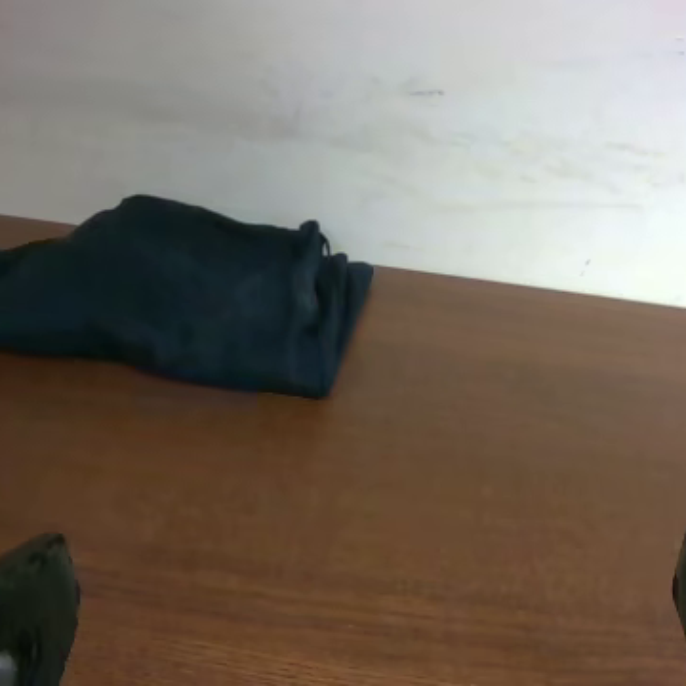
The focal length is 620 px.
To be level with the navy cloth at (x=199, y=296), the gripper must still advance thirty-five centimetres.
The lateral correction needed for the navy cloth at (x=199, y=296) is to the left.
